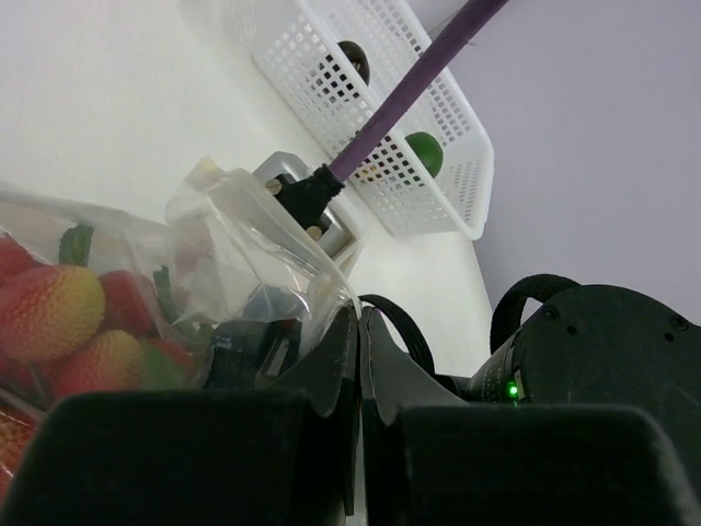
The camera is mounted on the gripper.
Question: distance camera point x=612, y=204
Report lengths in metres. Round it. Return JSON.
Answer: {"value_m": 0.63}

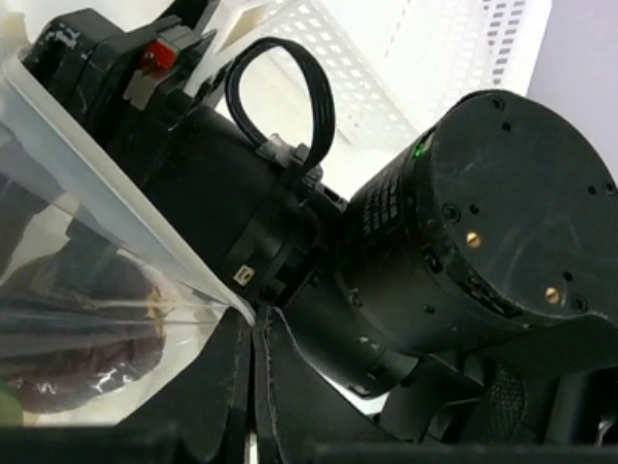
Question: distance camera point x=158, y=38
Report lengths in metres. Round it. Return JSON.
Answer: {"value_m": 0.16}

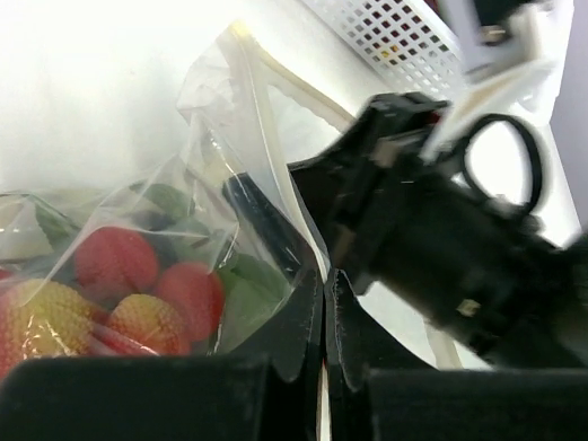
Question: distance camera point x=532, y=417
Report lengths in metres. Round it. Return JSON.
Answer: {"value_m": 0.03}

